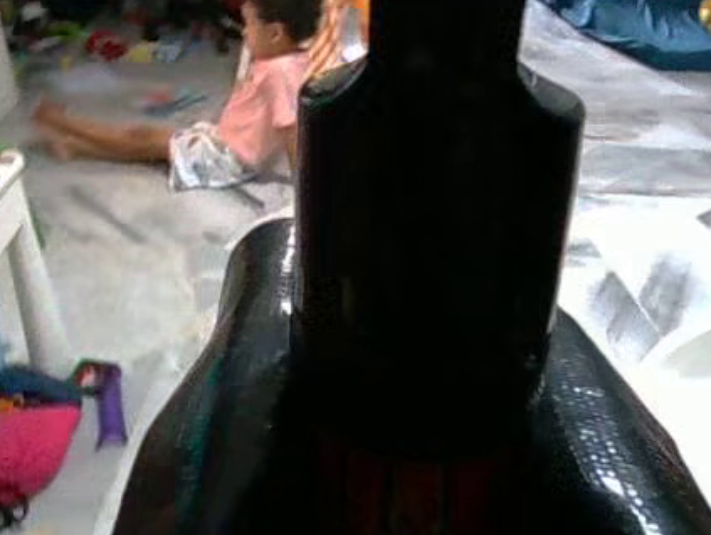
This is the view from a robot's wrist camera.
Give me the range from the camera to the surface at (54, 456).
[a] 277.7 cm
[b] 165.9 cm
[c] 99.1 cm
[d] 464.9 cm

[c] 99.1 cm

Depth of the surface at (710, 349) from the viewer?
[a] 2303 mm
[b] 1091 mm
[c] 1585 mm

[b] 1091 mm

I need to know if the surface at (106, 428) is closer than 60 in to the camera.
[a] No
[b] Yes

[b] Yes

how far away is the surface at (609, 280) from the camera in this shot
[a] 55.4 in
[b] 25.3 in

[a] 55.4 in

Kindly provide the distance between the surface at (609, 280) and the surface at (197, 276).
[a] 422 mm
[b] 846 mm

[b] 846 mm

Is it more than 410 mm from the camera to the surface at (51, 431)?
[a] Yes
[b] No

[a] Yes

